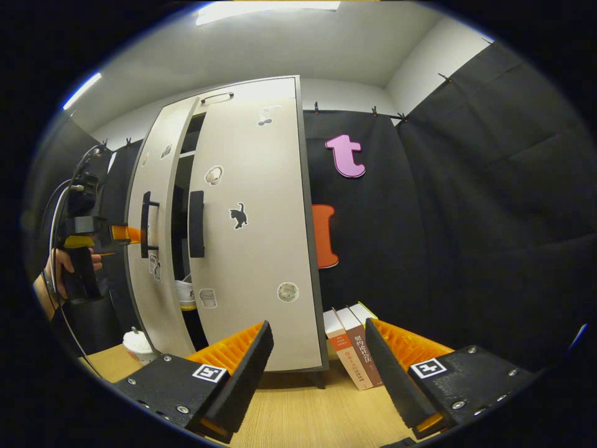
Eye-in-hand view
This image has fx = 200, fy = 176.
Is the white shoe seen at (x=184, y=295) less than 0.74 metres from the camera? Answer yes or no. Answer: Yes
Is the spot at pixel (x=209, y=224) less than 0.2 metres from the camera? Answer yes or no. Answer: No
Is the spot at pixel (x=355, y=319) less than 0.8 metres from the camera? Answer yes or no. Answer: Yes
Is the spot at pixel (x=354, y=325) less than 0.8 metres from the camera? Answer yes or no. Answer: Yes
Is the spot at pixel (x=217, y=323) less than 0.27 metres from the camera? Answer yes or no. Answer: No
